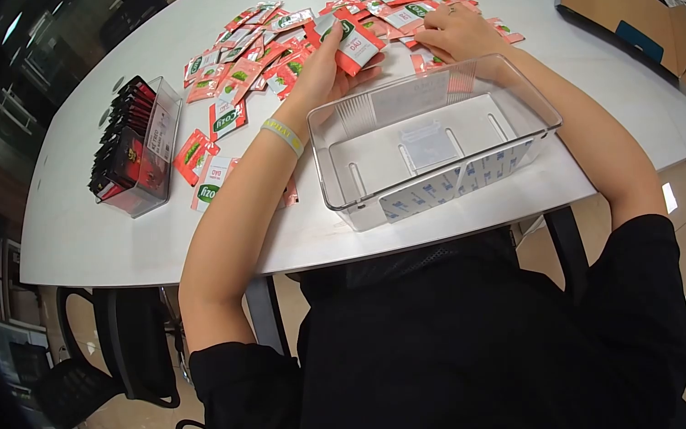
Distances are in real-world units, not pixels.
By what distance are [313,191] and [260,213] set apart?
6.5cm

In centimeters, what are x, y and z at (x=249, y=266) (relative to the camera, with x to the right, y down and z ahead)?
(-9.2, 5.1, 26.1)

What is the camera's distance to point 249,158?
0.256 m

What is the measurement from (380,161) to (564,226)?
1.098 feet

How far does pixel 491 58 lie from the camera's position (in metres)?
0.235

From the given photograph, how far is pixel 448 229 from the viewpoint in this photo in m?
0.251

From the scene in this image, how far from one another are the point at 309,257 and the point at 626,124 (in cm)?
44.2

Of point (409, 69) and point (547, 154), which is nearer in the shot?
point (547, 154)

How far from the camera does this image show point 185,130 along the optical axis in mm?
383

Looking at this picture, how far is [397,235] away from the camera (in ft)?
0.864

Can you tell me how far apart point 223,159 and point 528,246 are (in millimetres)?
986

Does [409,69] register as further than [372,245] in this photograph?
Yes

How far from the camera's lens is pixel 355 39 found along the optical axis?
0.278 metres

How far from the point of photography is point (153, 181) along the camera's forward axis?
322 millimetres

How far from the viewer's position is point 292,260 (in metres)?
0.280

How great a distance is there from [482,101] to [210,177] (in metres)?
0.348

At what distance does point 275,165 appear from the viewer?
0.268 metres

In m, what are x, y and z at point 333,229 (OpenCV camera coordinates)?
(-0.010, 0.015, 0.282)

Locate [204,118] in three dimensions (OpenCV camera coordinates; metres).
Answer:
(-0.218, -0.139, 0.377)

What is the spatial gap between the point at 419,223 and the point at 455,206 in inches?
1.52
